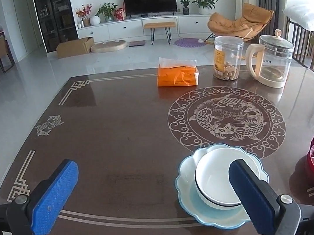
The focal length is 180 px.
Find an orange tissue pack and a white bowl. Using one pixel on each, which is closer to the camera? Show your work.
Orange tissue pack: pixel (177, 76), depth ≈ 62.9 cm
White bowl: pixel (217, 178), depth ≈ 29.1 cm
Compare the depths: 29.1 < 62.9
Closer: white bowl
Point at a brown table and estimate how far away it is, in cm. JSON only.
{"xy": [121, 136], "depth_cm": 47.3}
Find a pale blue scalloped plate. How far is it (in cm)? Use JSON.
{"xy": [186, 195], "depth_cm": 27.4}
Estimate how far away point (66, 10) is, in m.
2.570
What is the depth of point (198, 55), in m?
2.167
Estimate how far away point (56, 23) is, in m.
2.722
